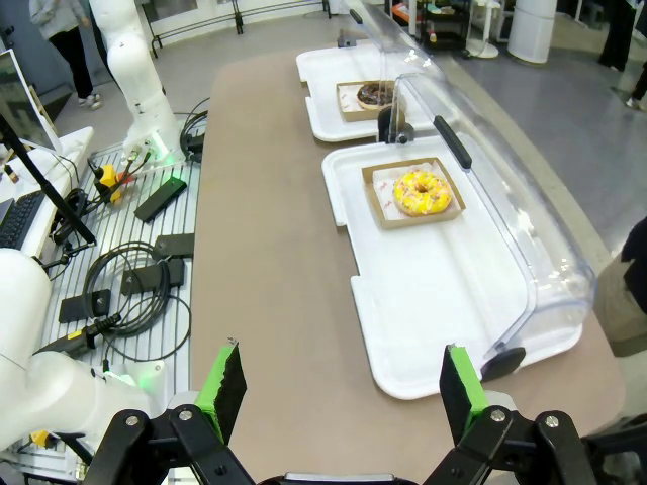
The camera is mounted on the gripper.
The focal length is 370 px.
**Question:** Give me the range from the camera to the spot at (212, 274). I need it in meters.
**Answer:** 0.564 meters.

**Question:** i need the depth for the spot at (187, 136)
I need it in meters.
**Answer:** Roughly 1.001 meters from the viewpoint.

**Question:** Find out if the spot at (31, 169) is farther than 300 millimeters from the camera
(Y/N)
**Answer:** Y.

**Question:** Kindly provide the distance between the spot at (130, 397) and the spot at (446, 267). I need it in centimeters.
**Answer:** Estimated: 54.6 centimeters.

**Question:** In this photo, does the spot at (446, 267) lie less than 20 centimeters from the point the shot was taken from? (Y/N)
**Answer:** N.

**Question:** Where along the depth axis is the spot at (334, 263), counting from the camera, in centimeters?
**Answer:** I'd say 55.3 centimeters.

